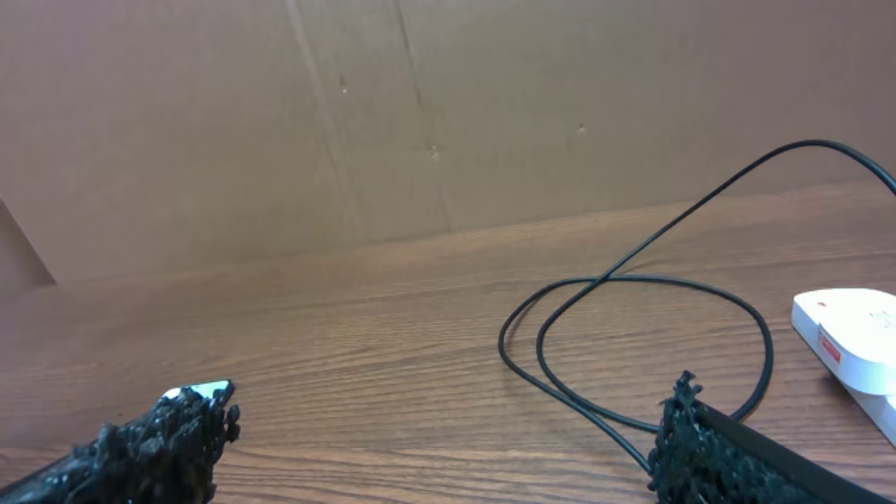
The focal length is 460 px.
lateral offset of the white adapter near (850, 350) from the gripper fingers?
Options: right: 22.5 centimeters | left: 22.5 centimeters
right: 22.5 centimeters
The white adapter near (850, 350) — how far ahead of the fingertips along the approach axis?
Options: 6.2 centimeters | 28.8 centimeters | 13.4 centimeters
13.4 centimeters
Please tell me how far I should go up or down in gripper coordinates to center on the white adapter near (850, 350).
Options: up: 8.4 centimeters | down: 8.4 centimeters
down: 8.4 centimeters
